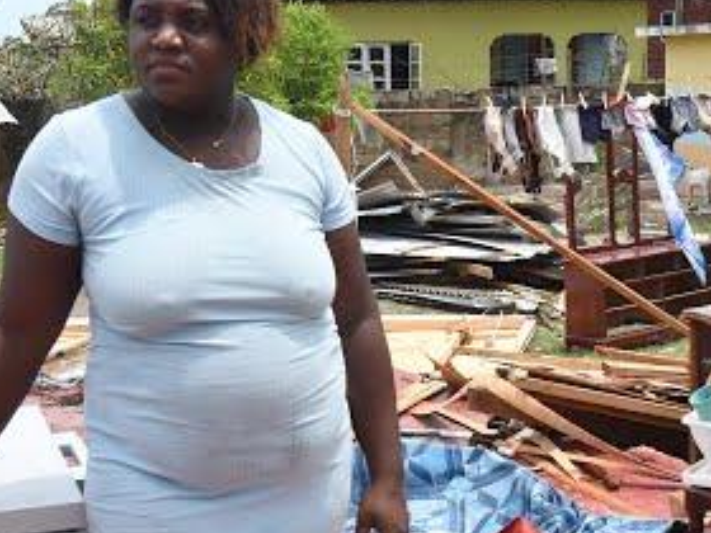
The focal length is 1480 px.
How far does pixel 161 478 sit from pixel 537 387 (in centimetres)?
564

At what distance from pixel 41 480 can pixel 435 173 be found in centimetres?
2131

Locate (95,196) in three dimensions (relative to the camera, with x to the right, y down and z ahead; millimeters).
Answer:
(-441, -117, 2601)

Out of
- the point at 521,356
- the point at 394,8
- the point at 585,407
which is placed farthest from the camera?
the point at 394,8

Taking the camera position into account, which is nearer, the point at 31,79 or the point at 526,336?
the point at 526,336

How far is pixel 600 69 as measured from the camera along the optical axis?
105ft

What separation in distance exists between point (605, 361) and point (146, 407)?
6.64 m

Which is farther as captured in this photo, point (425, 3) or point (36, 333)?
point (425, 3)

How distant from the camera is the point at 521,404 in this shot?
308 inches

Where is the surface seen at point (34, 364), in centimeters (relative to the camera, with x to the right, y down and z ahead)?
(-58, 18, 274)

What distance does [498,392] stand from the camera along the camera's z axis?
792cm

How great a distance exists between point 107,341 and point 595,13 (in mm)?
29582

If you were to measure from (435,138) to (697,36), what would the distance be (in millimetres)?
4858

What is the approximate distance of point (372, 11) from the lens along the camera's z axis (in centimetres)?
3047

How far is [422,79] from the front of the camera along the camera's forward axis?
30.7m

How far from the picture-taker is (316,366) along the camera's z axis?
106 inches

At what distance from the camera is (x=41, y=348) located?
2.73m

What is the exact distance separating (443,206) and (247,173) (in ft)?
43.5

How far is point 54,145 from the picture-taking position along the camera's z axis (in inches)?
104

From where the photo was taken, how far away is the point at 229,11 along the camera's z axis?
274 centimetres

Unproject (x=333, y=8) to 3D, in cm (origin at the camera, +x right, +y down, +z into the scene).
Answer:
(-40, -515, 3030)

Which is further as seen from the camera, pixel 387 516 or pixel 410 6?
pixel 410 6

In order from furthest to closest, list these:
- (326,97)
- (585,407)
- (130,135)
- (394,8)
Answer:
(394,8)
(326,97)
(585,407)
(130,135)
